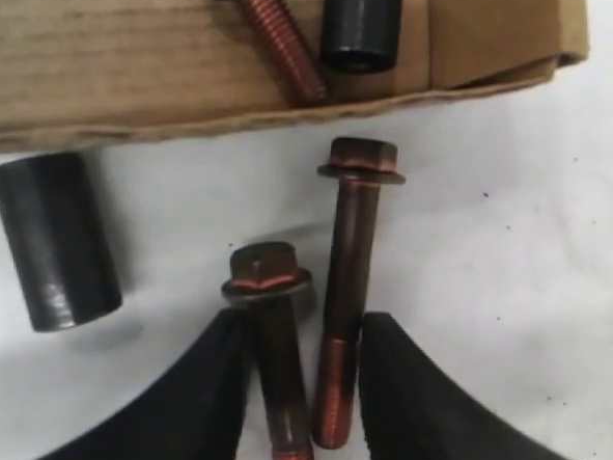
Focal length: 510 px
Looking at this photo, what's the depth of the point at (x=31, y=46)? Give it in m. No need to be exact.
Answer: I'd estimate 0.11 meters.
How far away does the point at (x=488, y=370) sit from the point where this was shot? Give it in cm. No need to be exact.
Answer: The point at (x=488, y=370) sits about 14 centimeters away.
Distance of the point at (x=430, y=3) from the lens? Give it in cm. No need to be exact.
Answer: Approximately 13 centimeters.
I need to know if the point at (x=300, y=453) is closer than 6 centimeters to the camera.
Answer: Nope.
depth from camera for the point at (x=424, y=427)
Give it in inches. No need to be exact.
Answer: I'd say 3 inches.
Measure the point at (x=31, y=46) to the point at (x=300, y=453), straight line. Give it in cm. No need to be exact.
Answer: Roughly 11 centimeters.
